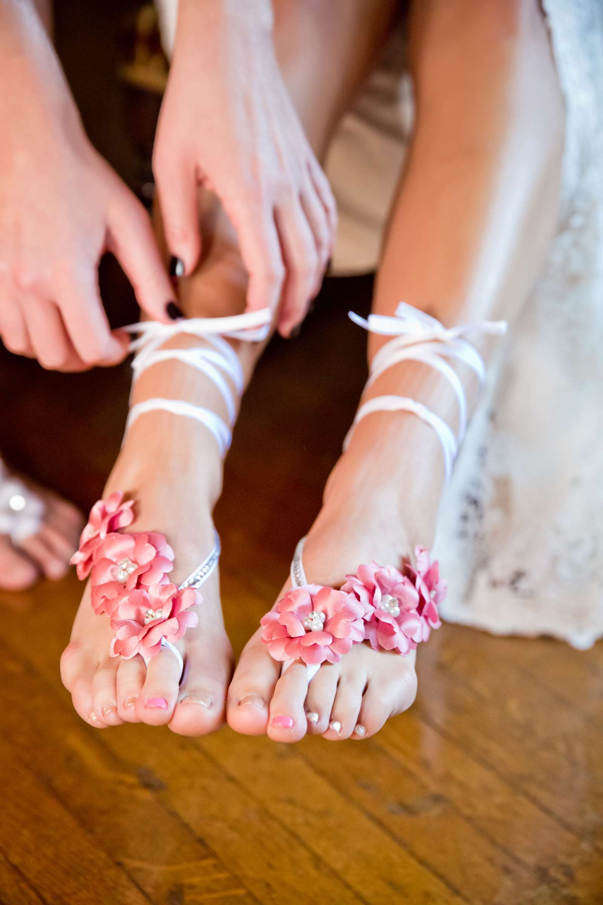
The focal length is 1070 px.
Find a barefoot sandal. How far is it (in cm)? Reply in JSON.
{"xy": [378, 586], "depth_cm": 53.9}
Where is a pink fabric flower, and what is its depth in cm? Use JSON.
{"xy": [316, 614], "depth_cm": 52.8}
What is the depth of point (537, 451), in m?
0.726
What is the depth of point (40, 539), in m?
0.717
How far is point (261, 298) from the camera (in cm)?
61.1
